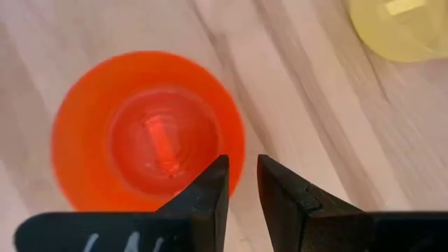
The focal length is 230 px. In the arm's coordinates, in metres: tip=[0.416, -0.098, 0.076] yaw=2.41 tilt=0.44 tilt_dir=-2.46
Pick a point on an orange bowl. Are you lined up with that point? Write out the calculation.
Orange bowl: pixel (148, 122)
Where the gripper would land: (231, 159)
Error right in the picture ≈ -0.060 m
Error up in the picture ≈ 0.027 m
Picture right, in the arm's axes = (cos(yaw), sin(yaw)) = (cos(2.41), sin(2.41)) = (-0.744, 0.668)
Picture up, in the arm's axes = (-sin(yaw), cos(yaw)) = (-0.668, -0.744)
Move = error right × picture right + error up × picture up = -0.060 × (-0.744, 0.668) + 0.027 × (-0.668, -0.744) = (0.027, -0.060) m
Target = tip + move = (0.416, -0.098) + (0.027, -0.060) = (0.443, -0.158) m
Length of the move = √(0.027² + (-0.060)²) = 0.066 m
Lined up (within 0.02 m)? 0.066 ≥ 0.02, so no
